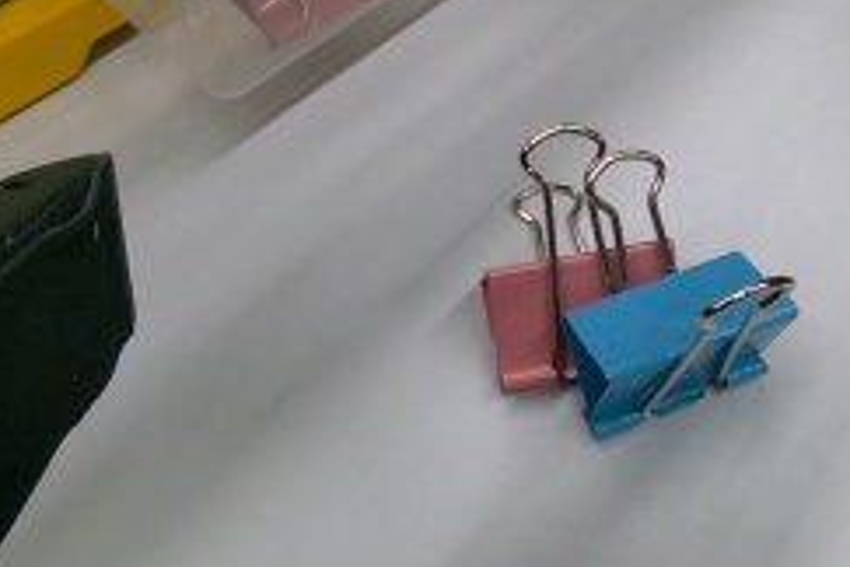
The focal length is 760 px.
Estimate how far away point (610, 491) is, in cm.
15.4
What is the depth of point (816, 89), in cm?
22.0
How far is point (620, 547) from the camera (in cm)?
14.7
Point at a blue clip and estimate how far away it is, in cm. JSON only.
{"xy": [666, 348], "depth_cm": 14.6}
